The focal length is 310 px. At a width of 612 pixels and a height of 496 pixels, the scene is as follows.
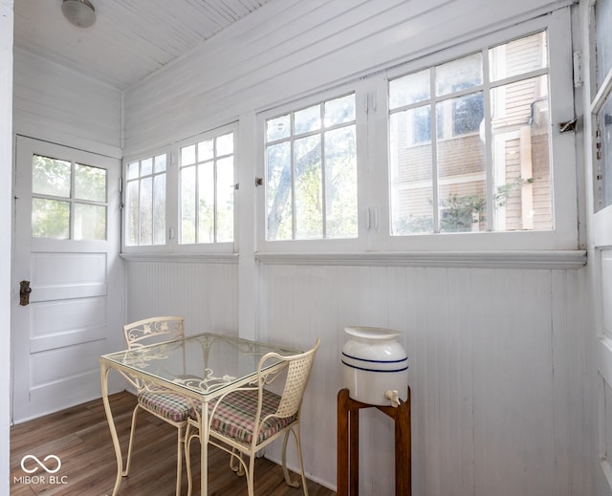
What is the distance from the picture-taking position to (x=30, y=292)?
2455mm

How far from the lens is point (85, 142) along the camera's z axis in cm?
277

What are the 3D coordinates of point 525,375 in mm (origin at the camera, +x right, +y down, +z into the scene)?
(873, 506, 1245)

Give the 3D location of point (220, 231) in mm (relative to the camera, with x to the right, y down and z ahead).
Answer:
(-629, -119, 2301)

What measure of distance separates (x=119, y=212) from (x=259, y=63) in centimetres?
201

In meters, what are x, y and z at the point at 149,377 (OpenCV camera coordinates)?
(-0.72, 0.60, 1.45)

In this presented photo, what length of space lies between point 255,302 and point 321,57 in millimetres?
1497

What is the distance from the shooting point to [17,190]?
240 cm

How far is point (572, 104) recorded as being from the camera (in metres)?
1.16

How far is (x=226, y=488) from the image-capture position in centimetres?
170

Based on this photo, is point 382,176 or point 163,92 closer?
point 382,176

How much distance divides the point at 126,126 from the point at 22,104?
0.75 meters

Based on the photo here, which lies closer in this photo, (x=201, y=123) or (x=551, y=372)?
(x=551, y=372)

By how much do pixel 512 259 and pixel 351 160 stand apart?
0.89 m

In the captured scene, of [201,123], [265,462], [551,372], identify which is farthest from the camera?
[201,123]

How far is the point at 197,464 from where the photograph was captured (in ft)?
6.22

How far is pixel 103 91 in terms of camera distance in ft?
9.55

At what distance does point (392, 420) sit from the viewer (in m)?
1.53

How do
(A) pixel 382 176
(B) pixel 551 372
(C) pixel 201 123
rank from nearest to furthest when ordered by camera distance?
(B) pixel 551 372 → (A) pixel 382 176 → (C) pixel 201 123

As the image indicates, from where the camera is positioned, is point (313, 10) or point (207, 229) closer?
point (313, 10)

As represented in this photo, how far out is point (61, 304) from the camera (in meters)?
2.64

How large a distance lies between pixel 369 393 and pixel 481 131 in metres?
1.20

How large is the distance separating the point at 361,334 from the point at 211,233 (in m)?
1.47
